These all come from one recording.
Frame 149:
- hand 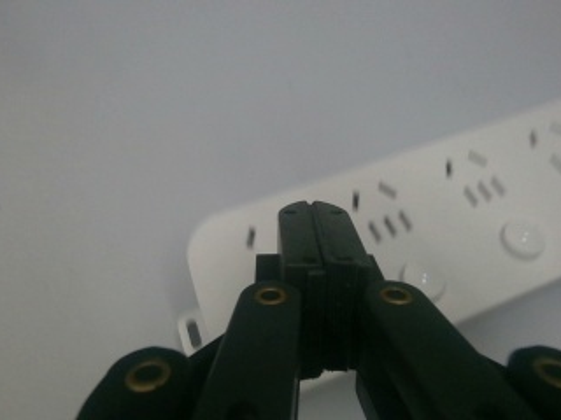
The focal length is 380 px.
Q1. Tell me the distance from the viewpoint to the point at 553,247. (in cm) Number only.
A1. 13.9

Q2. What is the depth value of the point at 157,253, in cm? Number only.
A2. 16.7

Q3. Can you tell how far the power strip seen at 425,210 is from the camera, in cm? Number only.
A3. 14.5

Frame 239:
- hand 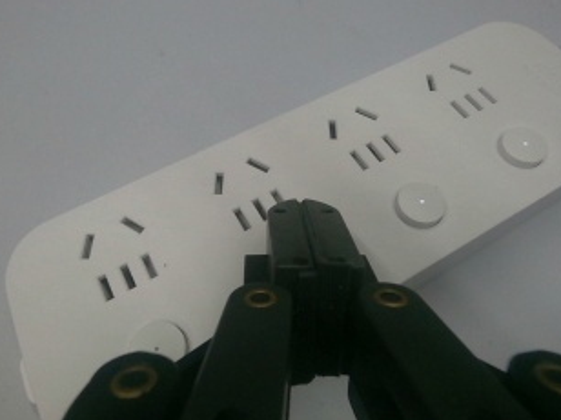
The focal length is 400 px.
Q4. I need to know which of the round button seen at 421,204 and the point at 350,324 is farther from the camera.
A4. round button seen at 421,204

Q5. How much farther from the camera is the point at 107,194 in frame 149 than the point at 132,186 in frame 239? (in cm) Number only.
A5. 6.1

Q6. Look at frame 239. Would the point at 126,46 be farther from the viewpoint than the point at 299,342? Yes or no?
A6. yes

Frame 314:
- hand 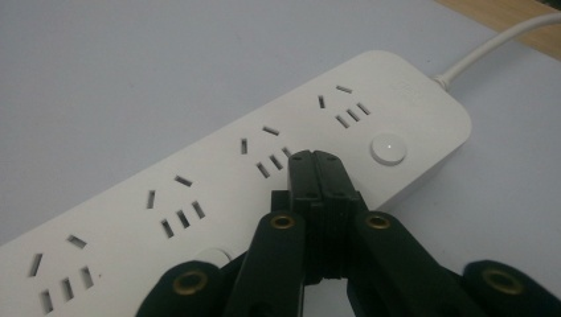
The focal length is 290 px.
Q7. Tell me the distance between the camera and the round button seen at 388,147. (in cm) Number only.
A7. 12.1

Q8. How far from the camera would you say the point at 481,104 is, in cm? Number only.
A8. 17.4

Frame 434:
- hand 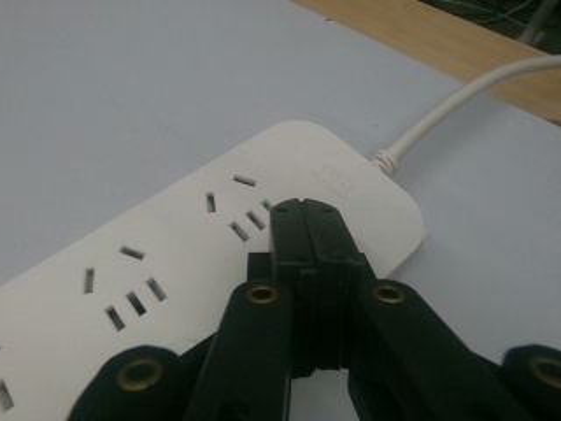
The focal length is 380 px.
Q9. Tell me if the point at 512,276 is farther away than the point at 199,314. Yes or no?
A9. yes

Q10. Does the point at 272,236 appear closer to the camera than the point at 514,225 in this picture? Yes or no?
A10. yes

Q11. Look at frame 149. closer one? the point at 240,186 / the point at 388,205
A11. point at 388,205

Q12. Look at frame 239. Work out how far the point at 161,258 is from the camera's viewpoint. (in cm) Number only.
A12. 10.9

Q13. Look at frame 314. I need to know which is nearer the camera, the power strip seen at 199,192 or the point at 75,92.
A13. power strip seen at 199,192

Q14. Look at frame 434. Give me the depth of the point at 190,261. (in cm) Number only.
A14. 11.0

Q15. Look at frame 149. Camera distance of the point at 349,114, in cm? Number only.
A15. 21.0

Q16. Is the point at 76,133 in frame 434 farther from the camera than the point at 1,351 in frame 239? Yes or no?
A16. yes

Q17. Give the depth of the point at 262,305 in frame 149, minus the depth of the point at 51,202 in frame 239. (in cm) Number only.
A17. -8.1

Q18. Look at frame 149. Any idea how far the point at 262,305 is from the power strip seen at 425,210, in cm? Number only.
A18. 9.7

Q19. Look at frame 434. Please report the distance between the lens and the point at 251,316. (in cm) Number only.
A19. 6.5

